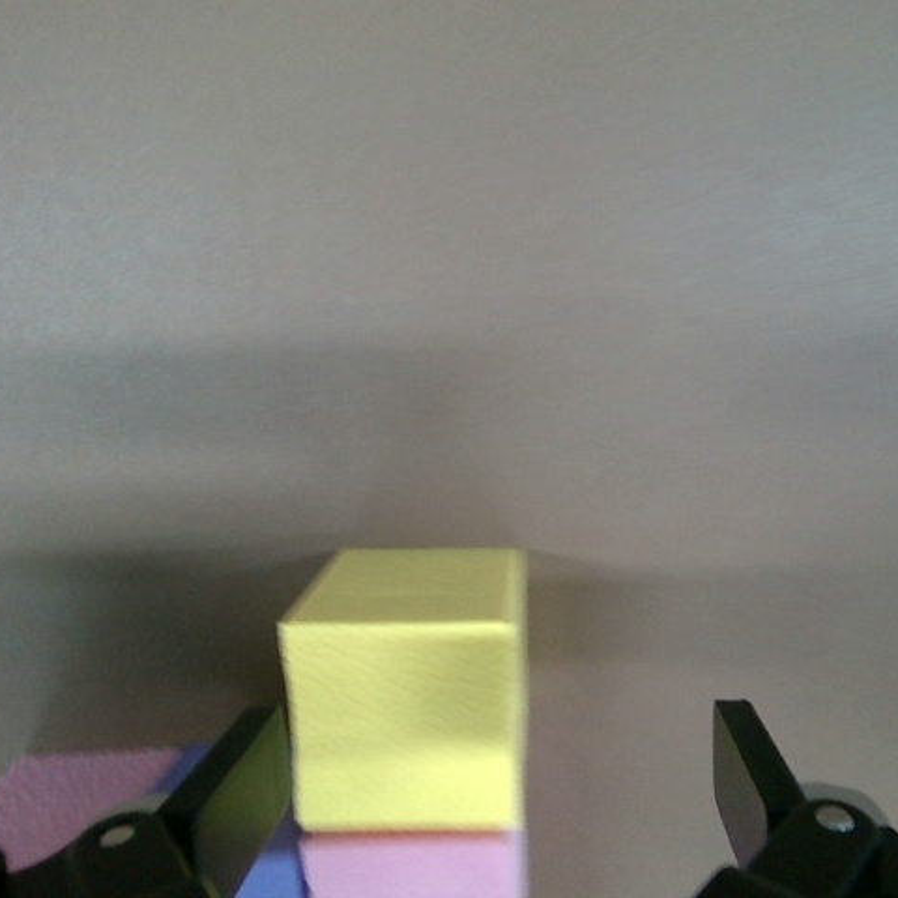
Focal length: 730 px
Q: The pink block at <360, 865> — how much sideways and how much up or down to line up?
A: Just 3.9 cm left and 5.3 cm down.
Q: What's the approach distance from the fingertips to the pink block at <360, 865>?
A: Roughly 2.2 cm ahead of the tips.
